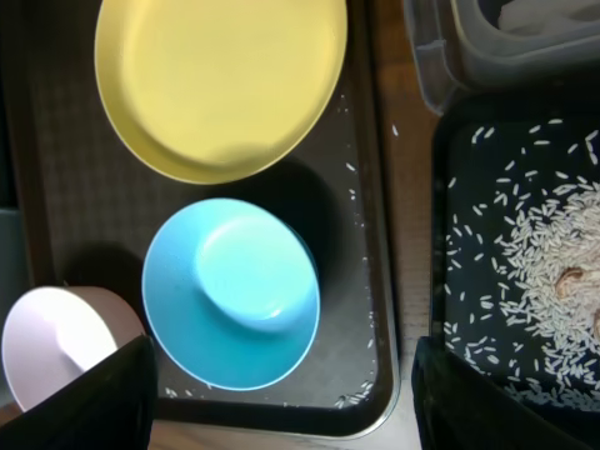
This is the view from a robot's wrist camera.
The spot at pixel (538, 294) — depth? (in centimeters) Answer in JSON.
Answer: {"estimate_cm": 24.0}
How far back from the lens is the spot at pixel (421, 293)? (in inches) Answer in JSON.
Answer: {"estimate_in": 10.2}
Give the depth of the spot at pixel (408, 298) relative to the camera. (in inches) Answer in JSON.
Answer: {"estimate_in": 10.3}
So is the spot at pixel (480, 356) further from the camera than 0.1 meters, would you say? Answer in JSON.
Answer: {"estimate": true}
